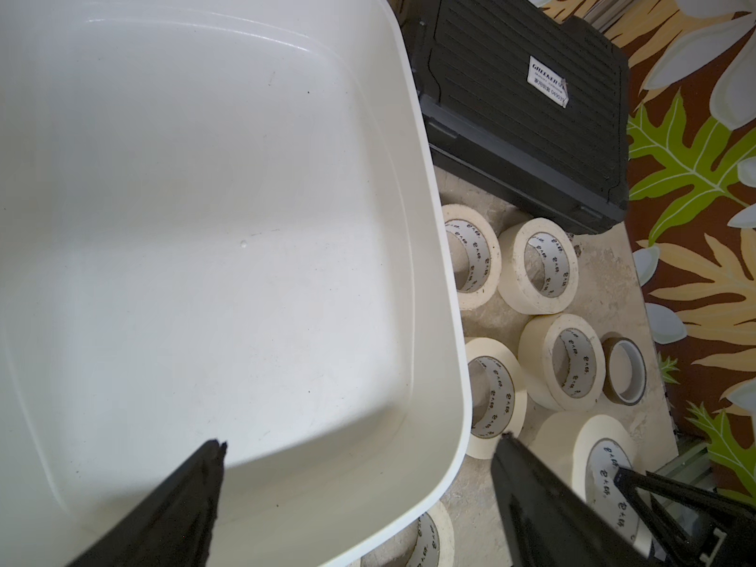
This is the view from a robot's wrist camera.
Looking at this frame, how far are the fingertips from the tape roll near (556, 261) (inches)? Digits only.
17.3
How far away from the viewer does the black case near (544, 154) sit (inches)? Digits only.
14.8
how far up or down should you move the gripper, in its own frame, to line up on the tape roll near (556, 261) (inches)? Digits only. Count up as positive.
-3.5
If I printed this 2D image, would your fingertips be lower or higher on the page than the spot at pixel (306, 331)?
lower
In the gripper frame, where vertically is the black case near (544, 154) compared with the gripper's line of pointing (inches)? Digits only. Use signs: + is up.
+1.6
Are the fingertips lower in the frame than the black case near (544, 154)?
yes
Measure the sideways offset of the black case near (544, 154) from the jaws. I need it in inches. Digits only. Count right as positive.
+8.4
